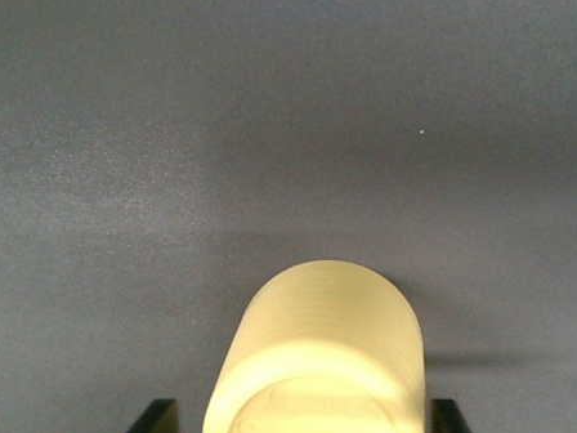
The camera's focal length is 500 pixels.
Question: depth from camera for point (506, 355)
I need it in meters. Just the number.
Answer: 0.186

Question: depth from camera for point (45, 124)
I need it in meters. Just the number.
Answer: 0.206

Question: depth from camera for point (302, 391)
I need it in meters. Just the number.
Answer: 0.117

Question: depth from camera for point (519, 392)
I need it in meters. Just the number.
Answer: 0.186

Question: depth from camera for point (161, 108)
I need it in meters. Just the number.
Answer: 0.200

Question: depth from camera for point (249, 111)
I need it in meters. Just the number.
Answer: 0.195

